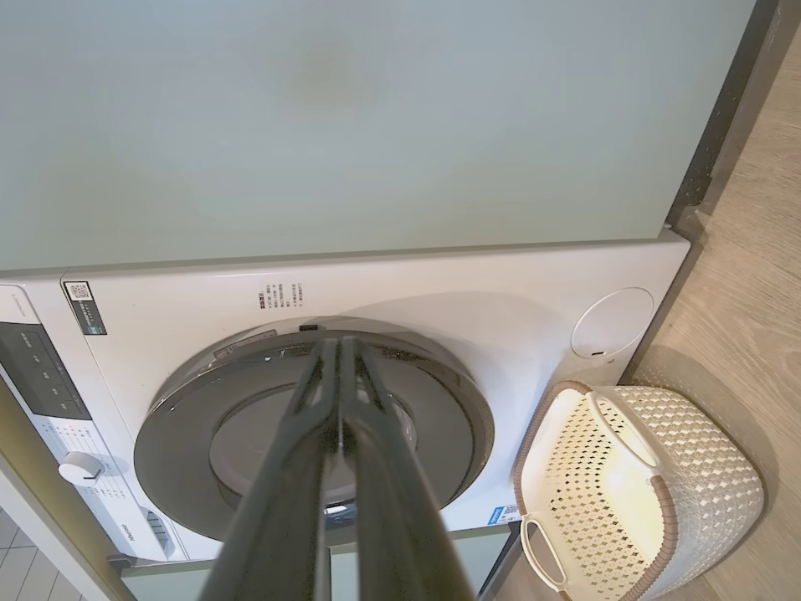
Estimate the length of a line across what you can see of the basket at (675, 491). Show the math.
Real span ≈ 31.5 cm
Opposite edges: (516, 491), (762, 491)
Apparent span = 762 - 516 = 246 px
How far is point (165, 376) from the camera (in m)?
0.47
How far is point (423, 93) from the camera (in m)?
0.34
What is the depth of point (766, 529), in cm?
40.3
